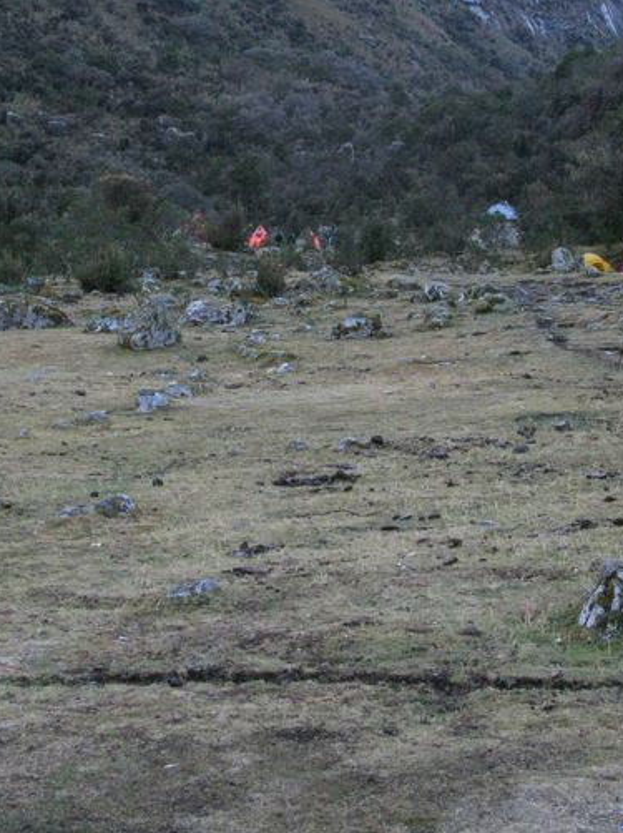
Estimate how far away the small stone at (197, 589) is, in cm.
641.8
